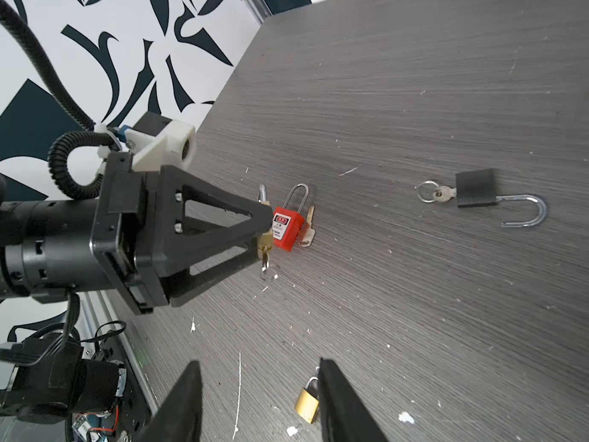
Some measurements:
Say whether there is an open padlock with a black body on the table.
Yes, a padlock with a black body lies open on the table.

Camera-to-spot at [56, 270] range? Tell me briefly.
I'd say 14.9 centimeters.

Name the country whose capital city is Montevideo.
Uruguay

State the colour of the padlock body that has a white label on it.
Red

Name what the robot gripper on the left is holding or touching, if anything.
A small brass-coloured padlock

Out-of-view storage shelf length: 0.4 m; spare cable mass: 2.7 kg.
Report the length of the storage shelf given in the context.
The storage shelf is 0.4 m long.

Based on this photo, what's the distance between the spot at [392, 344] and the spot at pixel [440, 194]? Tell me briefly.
They're about 14.3 centimeters apart.

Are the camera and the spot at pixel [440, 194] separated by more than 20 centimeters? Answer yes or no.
Yes.

